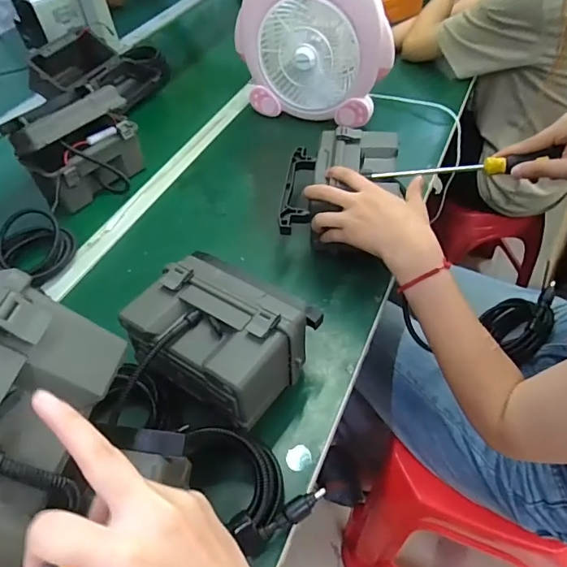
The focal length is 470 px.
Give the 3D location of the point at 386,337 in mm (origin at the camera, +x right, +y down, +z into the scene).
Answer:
(150, 79, 684)

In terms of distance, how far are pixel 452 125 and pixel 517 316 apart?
1.184 feet

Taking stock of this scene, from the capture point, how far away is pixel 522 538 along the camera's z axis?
0.618 m

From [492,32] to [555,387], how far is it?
27.84 inches

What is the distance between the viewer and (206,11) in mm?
1340

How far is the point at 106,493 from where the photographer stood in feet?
0.751

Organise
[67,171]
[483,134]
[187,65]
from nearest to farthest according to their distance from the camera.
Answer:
[67,171] → [483,134] → [187,65]

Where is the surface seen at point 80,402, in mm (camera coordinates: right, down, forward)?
(-125, 73, 287)

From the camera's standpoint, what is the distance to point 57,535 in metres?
0.207

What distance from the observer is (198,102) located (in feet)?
4.810

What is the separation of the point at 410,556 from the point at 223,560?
2.954 feet

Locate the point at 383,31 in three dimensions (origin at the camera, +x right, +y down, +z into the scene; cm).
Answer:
(15.4, -39.1, 72.6)

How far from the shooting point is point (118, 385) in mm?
430

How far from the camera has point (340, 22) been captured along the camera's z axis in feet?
2.429

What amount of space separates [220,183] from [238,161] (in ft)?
0.217

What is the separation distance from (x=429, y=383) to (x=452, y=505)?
0.182 meters

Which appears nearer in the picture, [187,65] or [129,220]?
[129,220]

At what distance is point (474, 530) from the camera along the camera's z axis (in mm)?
653

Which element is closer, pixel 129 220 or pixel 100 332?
pixel 100 332

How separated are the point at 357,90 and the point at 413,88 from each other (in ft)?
0.822

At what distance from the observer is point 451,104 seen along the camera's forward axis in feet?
2.954

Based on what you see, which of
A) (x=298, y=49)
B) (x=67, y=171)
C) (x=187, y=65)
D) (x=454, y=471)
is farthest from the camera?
(x=187, y=65)
